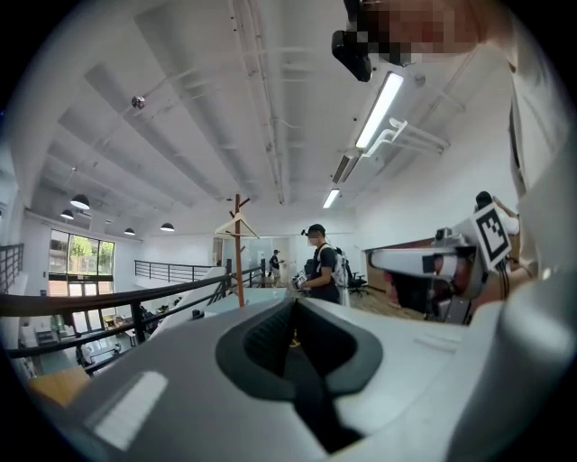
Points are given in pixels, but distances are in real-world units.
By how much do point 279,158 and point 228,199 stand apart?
1.903m

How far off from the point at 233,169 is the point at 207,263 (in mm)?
3998

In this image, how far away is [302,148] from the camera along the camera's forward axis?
266.8 cm

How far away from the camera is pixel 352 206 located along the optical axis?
523.6 cm

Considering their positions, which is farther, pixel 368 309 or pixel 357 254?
pixel 357 254

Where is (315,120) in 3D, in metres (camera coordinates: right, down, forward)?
(0.412, -1.919, 1.979)

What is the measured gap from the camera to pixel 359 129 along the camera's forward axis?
2035 mm

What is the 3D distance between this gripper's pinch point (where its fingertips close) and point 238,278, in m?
0.847

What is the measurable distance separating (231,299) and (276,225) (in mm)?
3824

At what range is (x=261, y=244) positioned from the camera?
5.782 metres

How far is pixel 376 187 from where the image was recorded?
3760 millimetres

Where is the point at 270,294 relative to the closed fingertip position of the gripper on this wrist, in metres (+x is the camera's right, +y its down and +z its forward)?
(-0.344, 0.916, 1.816)

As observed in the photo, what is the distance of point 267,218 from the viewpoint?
5389 millimetres

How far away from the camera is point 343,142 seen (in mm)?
2397

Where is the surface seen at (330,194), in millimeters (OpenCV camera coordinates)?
(1022, -966, 3519)

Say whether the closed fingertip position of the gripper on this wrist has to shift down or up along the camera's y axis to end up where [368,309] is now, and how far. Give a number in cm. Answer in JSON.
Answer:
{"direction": "down", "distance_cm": 190.0}

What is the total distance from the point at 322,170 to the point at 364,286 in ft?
14.351

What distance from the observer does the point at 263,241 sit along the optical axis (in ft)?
19.002

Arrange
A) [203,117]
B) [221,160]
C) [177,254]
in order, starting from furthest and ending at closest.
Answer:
[177,254]
[221,160]
[203,117]

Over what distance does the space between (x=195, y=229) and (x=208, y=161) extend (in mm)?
3356

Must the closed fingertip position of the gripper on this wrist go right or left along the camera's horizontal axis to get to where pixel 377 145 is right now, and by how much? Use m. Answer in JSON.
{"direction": "right", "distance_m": 1.296}

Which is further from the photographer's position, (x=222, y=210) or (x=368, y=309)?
(x=222, y=210)

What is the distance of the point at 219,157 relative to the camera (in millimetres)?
2709

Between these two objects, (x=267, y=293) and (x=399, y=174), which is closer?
(x=267, y=293)

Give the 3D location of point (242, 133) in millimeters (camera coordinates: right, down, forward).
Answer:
(-1007, -1954, 2301)

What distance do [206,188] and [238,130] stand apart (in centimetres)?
275.2

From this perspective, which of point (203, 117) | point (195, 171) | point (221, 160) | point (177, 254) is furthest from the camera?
point (177, 254)
